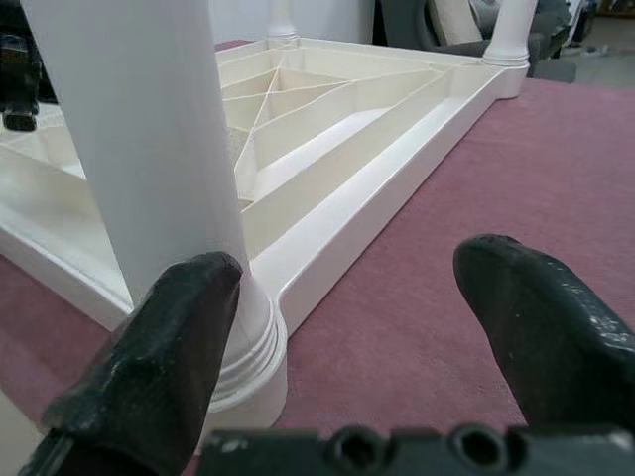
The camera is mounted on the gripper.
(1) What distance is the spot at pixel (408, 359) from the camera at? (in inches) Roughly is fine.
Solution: 6 in
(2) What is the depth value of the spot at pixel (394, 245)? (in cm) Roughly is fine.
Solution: 22 cm
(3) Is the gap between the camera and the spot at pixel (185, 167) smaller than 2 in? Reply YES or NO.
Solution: NO
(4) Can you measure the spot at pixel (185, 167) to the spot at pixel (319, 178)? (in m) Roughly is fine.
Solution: 0.15 m
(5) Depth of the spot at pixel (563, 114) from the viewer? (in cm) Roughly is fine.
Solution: 40 cm
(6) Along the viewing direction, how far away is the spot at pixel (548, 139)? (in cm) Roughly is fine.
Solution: 35 cm
